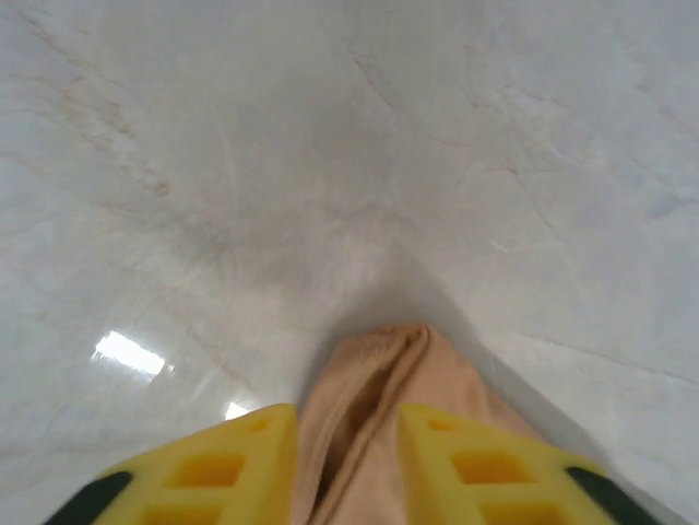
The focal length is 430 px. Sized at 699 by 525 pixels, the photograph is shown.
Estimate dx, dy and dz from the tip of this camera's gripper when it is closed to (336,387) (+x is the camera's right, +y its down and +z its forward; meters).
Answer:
(-0.003, 0.001, 0.031)

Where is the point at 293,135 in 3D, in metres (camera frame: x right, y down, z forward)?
(-0.012, -0.031, 0.104)

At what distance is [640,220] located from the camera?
0.394 ft

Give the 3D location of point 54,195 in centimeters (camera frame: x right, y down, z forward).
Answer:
(-7.0, -1.7, 10.3)

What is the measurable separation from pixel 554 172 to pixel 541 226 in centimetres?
1.5

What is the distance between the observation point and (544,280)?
123 millimetres

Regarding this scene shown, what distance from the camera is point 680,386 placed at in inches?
5.47

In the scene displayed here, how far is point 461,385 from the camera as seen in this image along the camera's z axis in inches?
4.93

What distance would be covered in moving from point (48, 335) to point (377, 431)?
0.317ft

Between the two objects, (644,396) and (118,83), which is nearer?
(118,83)

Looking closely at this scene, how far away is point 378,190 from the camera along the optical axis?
0.362 ft

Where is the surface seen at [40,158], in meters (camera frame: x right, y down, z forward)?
(-0.071, -0.025, 0.100)

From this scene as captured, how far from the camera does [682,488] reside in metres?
0.153

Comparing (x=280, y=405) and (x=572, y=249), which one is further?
(x=572, y=249)

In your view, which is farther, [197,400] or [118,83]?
[197,400]

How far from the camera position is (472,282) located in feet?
0.395

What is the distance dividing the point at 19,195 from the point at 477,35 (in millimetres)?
117

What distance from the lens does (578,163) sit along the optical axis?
11.3 centimetres

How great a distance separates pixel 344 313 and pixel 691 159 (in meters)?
0.104

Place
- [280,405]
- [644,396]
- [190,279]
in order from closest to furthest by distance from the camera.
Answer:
[280,405], [190,279], [644,396]

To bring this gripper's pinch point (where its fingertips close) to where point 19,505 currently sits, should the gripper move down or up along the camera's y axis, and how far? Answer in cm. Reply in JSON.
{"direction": "down", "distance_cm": 3.7}

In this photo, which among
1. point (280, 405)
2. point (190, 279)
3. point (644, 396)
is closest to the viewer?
point (280, 405)

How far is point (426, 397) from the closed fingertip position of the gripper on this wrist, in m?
0.041

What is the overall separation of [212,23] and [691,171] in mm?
131

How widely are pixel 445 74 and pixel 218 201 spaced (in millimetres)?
64

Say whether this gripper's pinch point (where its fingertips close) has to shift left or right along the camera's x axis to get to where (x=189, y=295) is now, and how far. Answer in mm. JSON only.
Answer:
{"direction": "left", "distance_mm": 42}

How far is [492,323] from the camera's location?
4.92 inches
